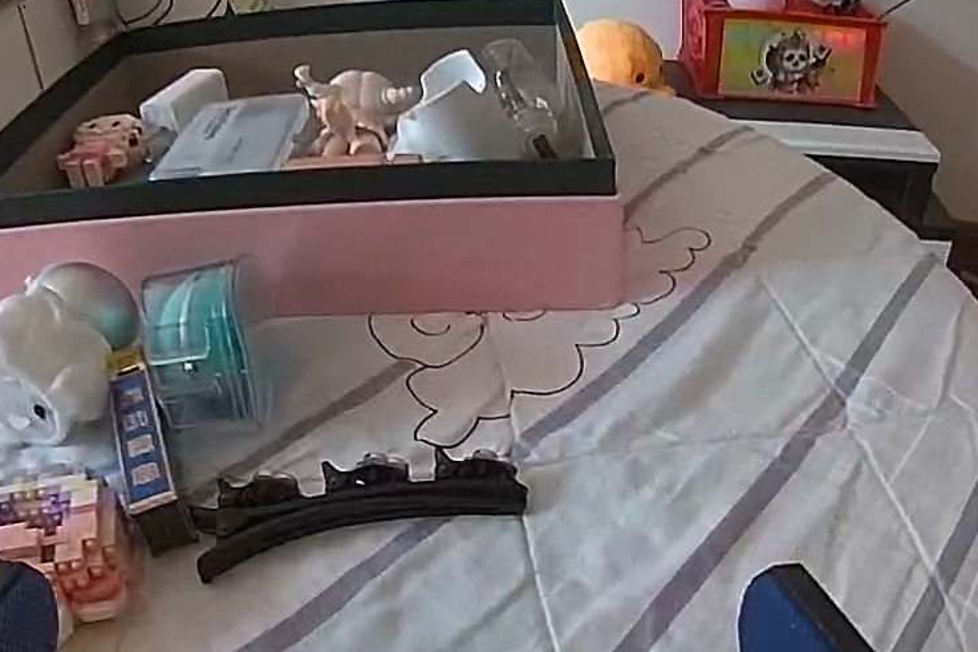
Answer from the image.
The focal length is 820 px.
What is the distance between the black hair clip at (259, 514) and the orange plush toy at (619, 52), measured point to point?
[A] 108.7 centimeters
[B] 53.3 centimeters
A
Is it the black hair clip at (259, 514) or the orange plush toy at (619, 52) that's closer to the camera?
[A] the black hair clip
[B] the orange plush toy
A
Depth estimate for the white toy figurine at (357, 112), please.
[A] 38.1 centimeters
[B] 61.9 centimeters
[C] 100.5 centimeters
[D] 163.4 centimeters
A
